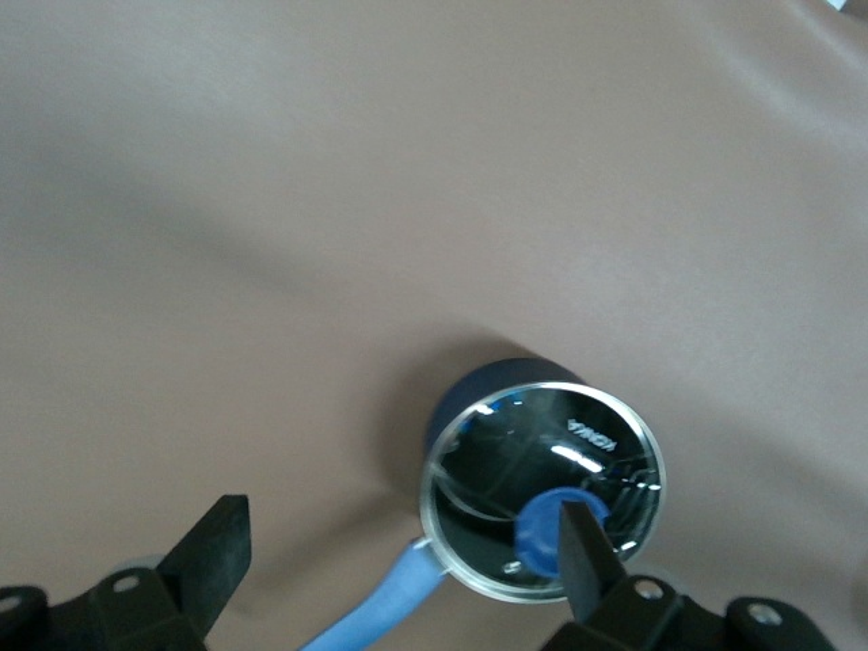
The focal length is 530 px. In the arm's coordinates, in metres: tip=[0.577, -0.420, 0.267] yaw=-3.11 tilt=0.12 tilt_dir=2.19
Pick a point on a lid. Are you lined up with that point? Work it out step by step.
Lid: pixel (543, 509)
Where the gripper would land: (403, 347)
Gap right in the picture ≈ 0.082 m
Gap up in the picture ≈ -0.076 m
Picture right, in the arm's axes = (cos(yaw), sin(yaw)) = (cos(-3.11), sin(-3.11)) = (-1.000, -0.032)
Picture up, in the arm's axes = (-sin(yaw), cos(yaw)) = (0.032, -1.000)
Move = gap right * picture right + gap up * picture up = 0.082 * (-1.000, -0.032) + (-0.076) * (0.032, -1.000) = (-0.084, 0.073) m
Target = tip + move = (0.577, -0.420) + (-0.084, 0.073) = (0.493, -0.347) m
Length of the move = sqrt((-0.084)^2 + 0.073^2) = 0.111 m
Lined up (within 0.02 m)? 0.111 >= 0.02, so no
